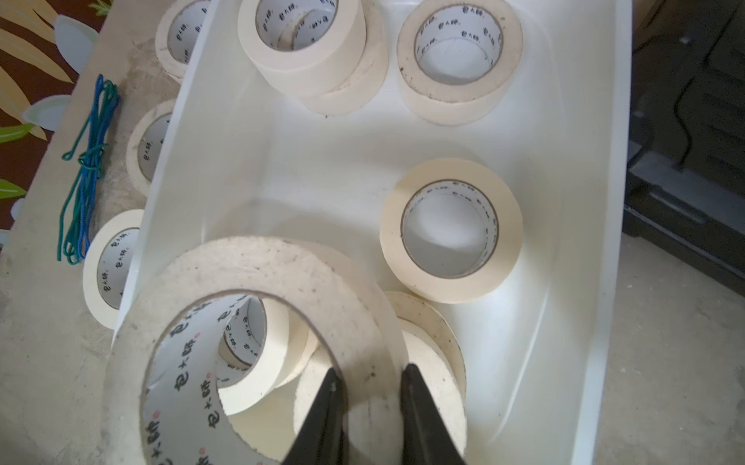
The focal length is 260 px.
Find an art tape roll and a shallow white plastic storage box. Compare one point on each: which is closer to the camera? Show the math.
Art tape roll: pixel (451, 95), depth ≈ 23.8 cm
Shallow white plastic storage box: pixel (267, 168), depth ≈ 29.9 cm
Compare the depths: 23.8 < 29.9
Closer: art tape roll
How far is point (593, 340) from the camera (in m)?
0.147
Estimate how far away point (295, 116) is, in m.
0.303
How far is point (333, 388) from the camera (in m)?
0.081
